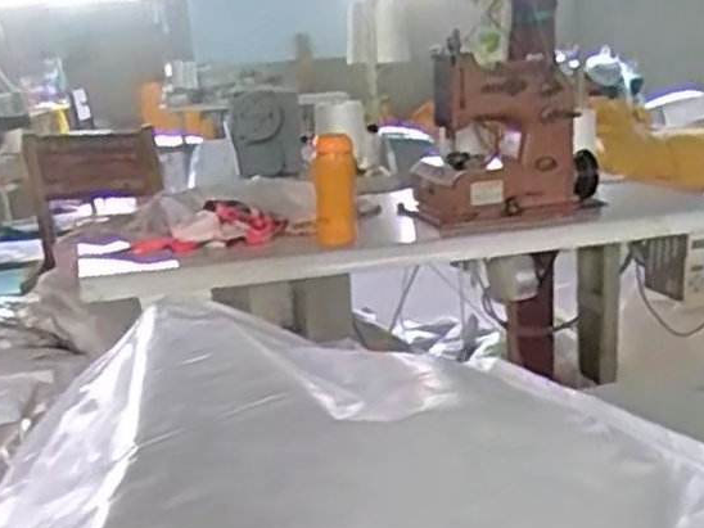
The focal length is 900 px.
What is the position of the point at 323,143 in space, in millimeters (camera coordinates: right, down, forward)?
(-44, -185, 1394)

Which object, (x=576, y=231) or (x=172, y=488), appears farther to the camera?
(x=576, y=231)

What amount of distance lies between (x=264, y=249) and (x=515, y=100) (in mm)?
495

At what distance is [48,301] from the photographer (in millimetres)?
2171

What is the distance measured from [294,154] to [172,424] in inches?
64.94

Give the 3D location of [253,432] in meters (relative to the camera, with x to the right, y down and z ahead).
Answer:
(-0.060, 0.103, 0.546)

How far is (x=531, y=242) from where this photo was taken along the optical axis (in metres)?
1.57

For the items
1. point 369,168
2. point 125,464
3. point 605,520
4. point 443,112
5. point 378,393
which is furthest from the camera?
point 369,168

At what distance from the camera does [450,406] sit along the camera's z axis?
57.6cm

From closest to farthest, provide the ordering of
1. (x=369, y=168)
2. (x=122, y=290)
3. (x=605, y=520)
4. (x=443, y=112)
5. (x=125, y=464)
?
(x=605, y=520)
(x=125, y=464)
(x=122, y=290)
(x=443, y=112)
(x=369, y=168)

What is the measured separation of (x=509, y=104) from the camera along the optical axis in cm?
156.5

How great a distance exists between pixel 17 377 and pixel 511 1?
126.1 centimetres

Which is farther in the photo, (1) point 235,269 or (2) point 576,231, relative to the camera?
(2) point 576,231

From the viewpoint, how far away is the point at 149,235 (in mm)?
1510

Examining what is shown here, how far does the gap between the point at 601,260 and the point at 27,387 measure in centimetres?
114.6

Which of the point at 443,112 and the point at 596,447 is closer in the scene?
the point at 596,447

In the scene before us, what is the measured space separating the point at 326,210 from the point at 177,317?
0.69 metres

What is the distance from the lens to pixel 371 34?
203.1 centimetres

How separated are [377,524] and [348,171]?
3.207ft

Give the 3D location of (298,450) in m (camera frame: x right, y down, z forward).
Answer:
(-0.031, 0.109, 0.523)

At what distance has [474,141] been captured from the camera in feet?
5.33

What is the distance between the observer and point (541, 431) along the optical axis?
0.57 m

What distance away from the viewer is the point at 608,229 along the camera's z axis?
158.0cm
